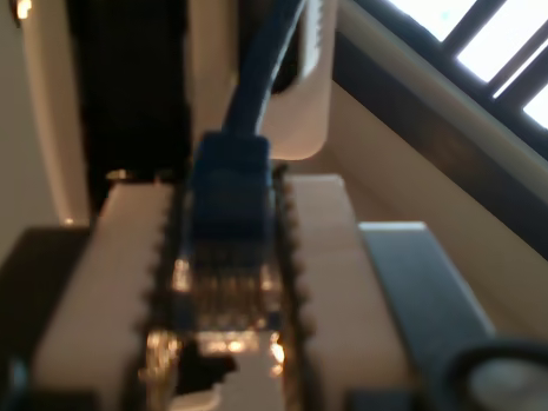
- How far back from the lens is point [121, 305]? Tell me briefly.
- Around 9 cm.
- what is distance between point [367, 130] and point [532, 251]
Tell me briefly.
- Somewhere around 60 cm.
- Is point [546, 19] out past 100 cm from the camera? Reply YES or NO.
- YES.
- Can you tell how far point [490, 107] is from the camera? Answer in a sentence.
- It's about 228 cm away.
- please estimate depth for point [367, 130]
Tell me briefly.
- Roughly 213 cm from the viewpoint.
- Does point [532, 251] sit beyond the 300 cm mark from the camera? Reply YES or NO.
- NO.
